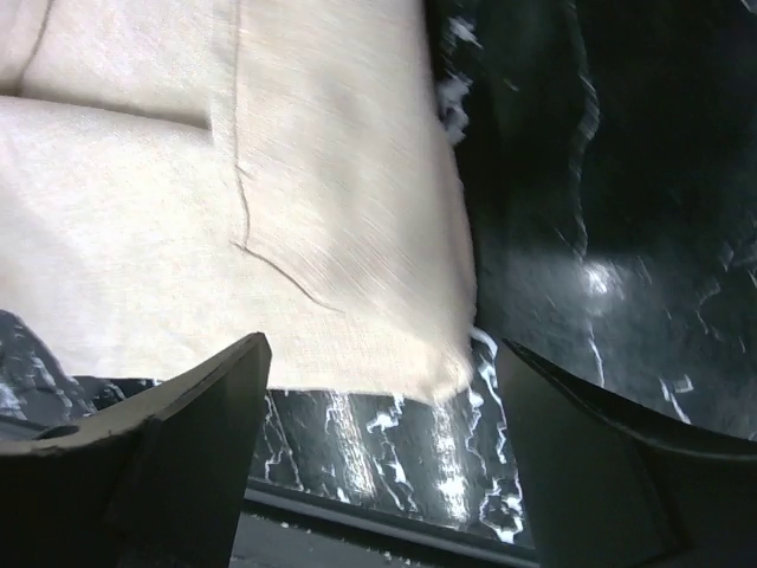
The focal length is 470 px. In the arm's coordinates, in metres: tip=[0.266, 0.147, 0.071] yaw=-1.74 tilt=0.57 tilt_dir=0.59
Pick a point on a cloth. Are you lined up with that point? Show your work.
Cloth: at (227, 168)
Where the gripper would land: (431, 281)
Error right in the picture: about -0.101 m
Error up in the picture: about 0.039 m
Picture right, in the arm's axes = (cos(yaw), sin(yaw)) = (cos(-1.74), sin(-1.74)) = (-0.168, -0.986)
Picture up, in the arm's axes = (-sin(yaw), cos(yaw)) = (0.986, -0.168)
Move = error right * picture right + error up * picture up = -0.101 * (-0.168, -0.986) + 0.039 * (0.986, -0.168) = (0.055, 0.093) m
New position = tip + move = (0.266, 0.147) + (0.055, 0.093) = (0.321, 0.240) m
Length of the move = sqrt(0.055^2 + 0.093^2) = 0.108 m
Lined up (within 0.02 m)? 0.108 >= 0.02, so no
